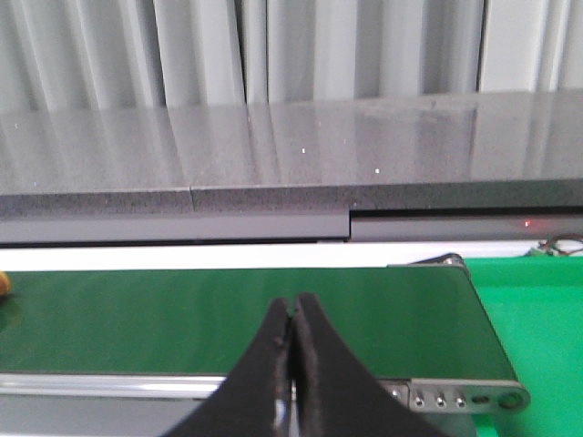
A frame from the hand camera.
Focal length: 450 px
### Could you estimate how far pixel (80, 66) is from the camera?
127.1 centimeters

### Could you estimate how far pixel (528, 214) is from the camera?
62.1 centimeters

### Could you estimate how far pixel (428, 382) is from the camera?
31.6 centimeters

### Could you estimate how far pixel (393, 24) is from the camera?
114.5 centimeters

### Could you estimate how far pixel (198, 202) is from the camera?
63.6 centimeters

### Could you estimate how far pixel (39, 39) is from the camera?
120.4 centimeters

